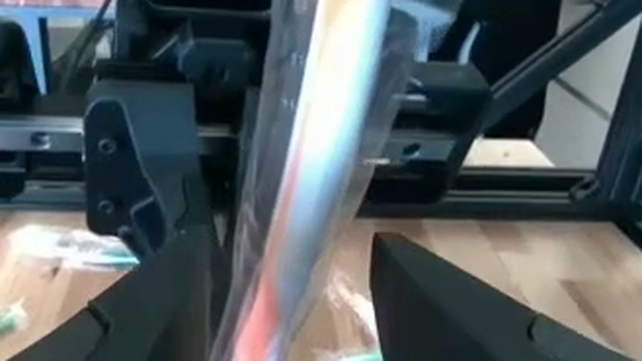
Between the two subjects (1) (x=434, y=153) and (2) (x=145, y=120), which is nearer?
(2) (x=145, y=120)

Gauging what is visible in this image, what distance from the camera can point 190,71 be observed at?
0.198 m

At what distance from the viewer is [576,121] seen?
122.54 inches

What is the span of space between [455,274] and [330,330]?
384mm

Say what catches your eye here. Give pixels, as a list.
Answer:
- orange handle [315, 137]

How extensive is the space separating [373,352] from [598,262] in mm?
243

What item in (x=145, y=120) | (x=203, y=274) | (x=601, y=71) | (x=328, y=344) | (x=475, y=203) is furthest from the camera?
(x=601, y=71)

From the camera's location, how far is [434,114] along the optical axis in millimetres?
214

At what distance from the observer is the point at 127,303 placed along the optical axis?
0.075 meters

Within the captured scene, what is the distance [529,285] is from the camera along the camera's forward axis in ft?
1.756

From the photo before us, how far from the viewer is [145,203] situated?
0.179 metres

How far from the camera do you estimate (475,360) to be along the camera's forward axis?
0.073m

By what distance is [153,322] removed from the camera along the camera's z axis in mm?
70

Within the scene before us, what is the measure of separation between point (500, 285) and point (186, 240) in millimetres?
468

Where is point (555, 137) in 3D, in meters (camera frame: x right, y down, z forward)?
(1.011, -0.191, 2.919)

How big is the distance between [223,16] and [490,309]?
142mm

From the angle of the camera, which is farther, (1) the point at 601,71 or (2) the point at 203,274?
(1) the point at 601,71

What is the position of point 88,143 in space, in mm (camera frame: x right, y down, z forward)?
(-68, -11, 178)
